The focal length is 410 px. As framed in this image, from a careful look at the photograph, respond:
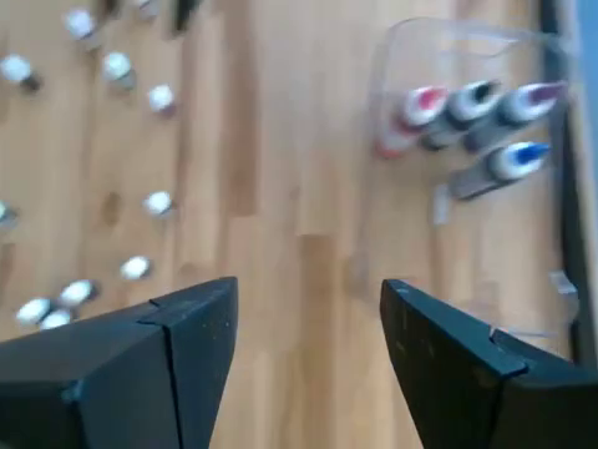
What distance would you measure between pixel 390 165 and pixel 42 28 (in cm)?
41.1

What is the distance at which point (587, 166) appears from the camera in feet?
1.429

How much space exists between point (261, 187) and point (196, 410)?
36.0 centimetres

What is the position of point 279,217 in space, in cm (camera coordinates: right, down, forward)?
(-2.1, -0.7, 42.0)

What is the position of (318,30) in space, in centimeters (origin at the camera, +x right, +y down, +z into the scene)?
(2.1, -21.7, 45.3)

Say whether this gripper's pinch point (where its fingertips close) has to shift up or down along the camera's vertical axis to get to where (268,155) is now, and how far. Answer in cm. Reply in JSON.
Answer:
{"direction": "up", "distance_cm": 9.2}

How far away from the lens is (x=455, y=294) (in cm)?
42.3

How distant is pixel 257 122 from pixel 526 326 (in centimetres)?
35.1

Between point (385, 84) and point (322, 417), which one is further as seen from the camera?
point (385, 84)

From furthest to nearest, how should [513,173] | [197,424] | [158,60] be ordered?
1. [158,60]
2. [513,173]
3. [197,424]

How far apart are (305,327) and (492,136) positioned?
0.262m

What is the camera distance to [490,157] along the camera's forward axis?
0.369 m

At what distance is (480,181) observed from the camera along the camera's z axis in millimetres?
393

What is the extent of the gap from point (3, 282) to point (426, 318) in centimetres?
44.8

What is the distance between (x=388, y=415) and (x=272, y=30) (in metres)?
0.425

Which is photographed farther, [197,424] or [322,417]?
[322,417]

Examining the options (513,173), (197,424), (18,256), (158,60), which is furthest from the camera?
(158,60)

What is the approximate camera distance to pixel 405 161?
439mm

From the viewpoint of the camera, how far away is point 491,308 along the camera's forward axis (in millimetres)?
424

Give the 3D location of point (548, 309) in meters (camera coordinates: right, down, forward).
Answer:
(0.258, 0.088, 0.428)

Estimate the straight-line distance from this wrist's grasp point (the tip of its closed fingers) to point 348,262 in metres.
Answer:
0.314

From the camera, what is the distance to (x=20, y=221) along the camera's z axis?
0.398 meters

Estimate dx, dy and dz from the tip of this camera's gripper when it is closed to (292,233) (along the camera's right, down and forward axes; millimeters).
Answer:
(-12, -9, 309)

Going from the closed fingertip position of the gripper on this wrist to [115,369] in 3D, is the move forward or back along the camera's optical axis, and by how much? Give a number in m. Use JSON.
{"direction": "back", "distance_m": 0.061}

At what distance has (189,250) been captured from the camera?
40.8 cm

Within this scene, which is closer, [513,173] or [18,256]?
[513,173]

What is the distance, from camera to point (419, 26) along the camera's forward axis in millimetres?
463
